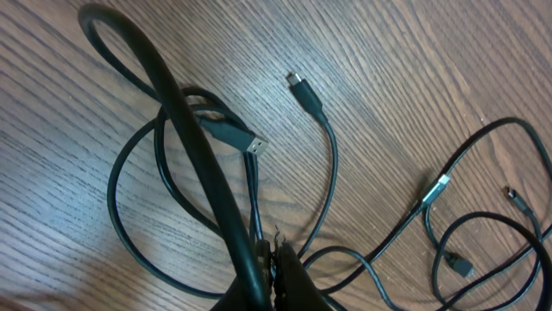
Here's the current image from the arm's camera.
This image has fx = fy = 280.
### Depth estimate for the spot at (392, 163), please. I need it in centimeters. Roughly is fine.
Looks like 23 cm.

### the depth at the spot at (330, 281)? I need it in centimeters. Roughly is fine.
Roughly 26 cm from the viewpoint.

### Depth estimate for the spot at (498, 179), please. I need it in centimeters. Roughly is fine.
About 26 cm.

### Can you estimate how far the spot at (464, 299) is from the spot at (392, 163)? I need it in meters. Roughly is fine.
That's roughly 0.20 m.

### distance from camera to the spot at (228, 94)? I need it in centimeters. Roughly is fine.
It's roughly 19 cm from the lens.

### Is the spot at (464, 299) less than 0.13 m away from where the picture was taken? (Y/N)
N.

